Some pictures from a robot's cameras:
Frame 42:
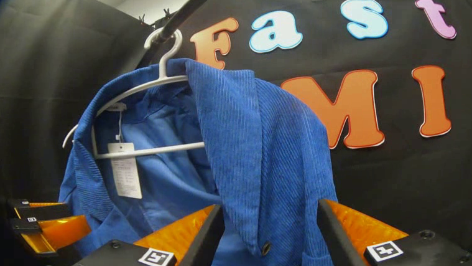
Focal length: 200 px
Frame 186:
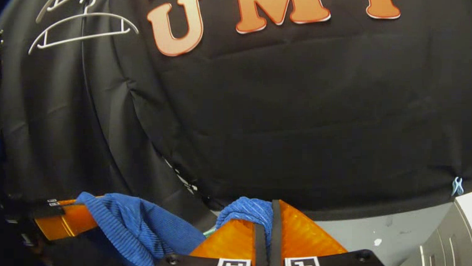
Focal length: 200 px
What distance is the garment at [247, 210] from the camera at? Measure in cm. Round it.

about 13 cm

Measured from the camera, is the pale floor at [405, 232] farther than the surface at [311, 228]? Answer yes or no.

yes

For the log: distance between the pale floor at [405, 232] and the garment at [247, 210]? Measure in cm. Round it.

about 124 cm

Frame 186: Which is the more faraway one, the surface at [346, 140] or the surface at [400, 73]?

the surface at [346, 140]

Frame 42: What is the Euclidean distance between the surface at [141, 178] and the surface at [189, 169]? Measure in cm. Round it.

about 8 cm

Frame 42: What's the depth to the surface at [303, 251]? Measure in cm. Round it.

about 22 cm

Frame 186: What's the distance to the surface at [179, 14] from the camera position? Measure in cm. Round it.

about 72 cm

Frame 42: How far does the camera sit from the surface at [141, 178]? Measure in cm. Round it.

about 28 cm

